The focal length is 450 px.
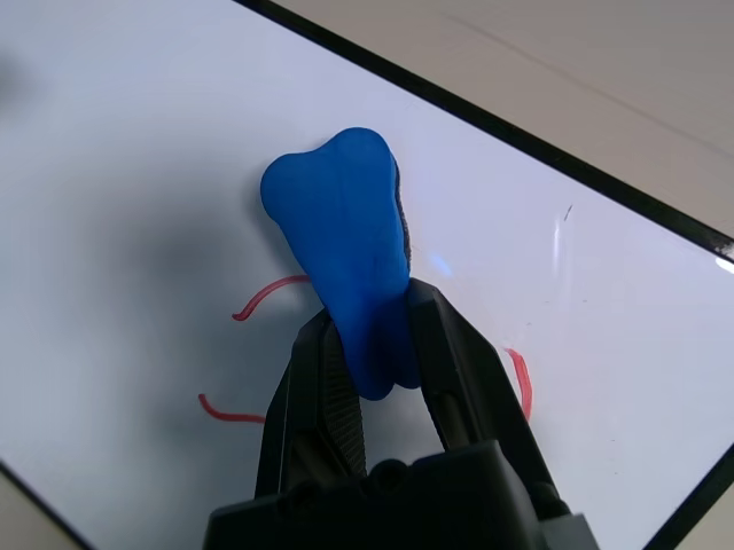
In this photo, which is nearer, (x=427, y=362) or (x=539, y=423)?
(x=427, y=362)

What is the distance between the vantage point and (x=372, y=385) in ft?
0.425

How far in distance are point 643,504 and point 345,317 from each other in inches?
5.15

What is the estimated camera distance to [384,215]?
127mm

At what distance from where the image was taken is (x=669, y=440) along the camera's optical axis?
159 mm

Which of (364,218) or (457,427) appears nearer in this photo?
(457,427)

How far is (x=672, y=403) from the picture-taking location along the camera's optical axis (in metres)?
0.159

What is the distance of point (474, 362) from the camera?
0.094 m

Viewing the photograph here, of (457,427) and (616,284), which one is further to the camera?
(616,284)

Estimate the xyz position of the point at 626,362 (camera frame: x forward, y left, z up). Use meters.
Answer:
(0.162, -0.096, -0.032)

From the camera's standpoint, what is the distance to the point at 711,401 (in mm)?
158

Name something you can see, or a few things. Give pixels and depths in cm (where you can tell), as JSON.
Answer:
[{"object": "red strokes", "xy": [256, 303]}, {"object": "eraser", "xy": [343, 258], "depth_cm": 12.6}]

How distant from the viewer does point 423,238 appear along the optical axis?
0.176m

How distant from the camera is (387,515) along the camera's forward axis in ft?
0.206

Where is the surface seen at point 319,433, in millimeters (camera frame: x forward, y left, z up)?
(87, 8, -31)

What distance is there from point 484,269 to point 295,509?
0.124m
